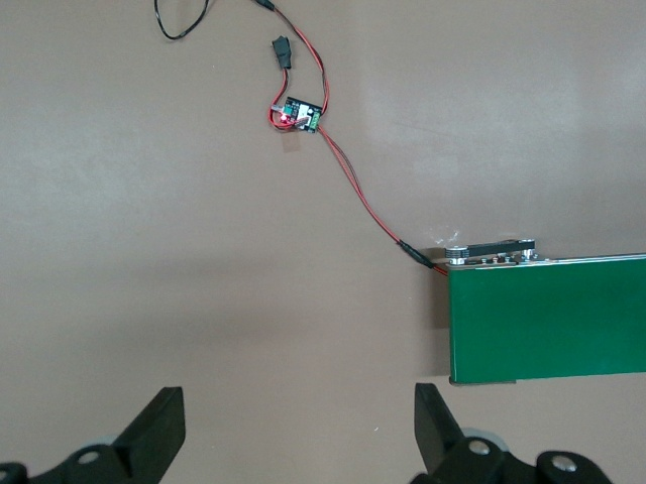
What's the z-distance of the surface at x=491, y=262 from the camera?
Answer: 48.9 centimeters
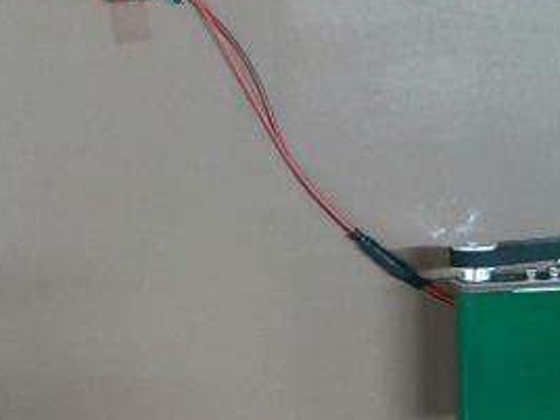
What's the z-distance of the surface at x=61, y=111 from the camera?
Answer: 52.4 centimeters
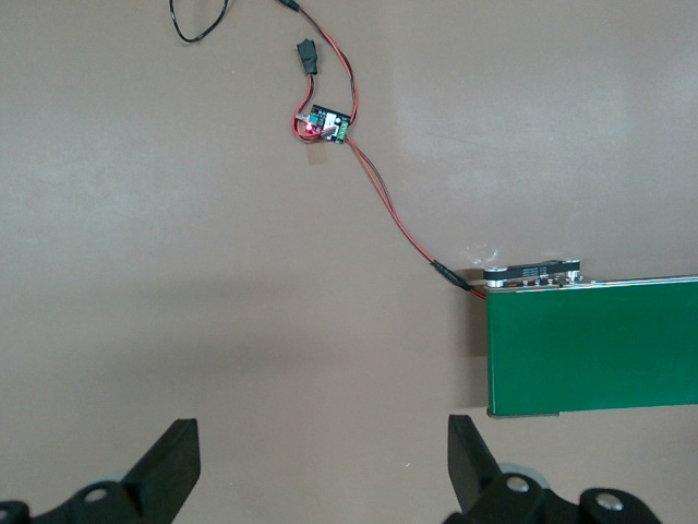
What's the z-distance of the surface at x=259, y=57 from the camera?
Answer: 51.4 centimeters
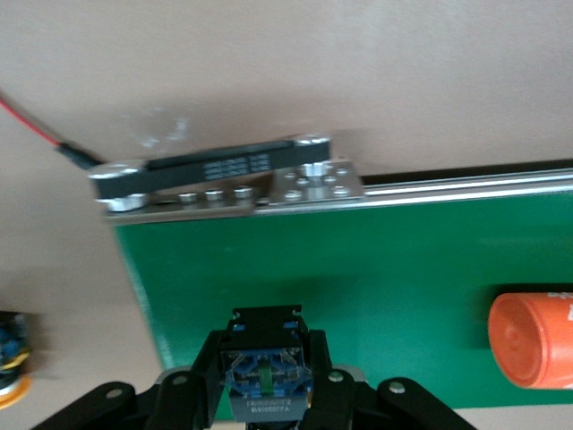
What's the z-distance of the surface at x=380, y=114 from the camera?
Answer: 21.7 centimeters
